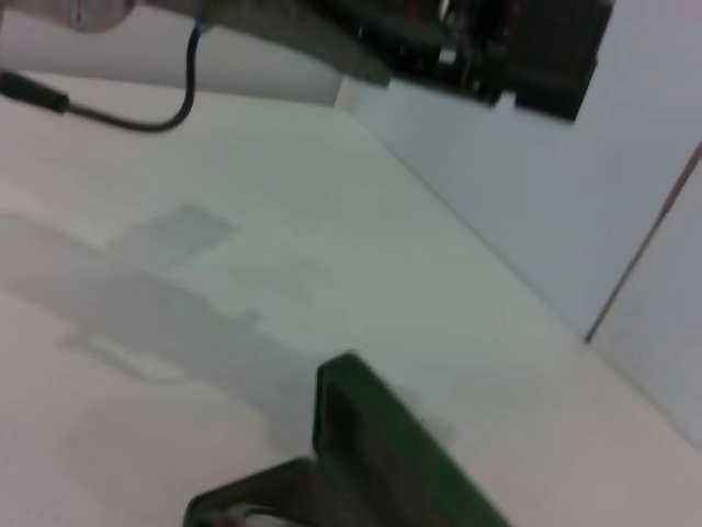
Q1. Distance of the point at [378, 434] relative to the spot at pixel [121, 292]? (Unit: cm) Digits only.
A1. 18.0

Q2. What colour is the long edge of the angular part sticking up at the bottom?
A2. Dark green

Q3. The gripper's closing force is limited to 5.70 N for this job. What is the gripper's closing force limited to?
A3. 5.70 N

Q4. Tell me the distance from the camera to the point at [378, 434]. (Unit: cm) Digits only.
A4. 23.7

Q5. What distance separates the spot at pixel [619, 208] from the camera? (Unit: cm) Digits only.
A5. 43.4

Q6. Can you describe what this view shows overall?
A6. A pale, mostly empty surface stretches out beneath some dark equipment at the top, with a short cable hanging at the upper left. A dark green and black angular part pokes up from the bottom edge, and soft shadows fall across the surface. Plain, light-coloured panels rise behind it.

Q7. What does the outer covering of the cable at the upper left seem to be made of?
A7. Rubber or plastic

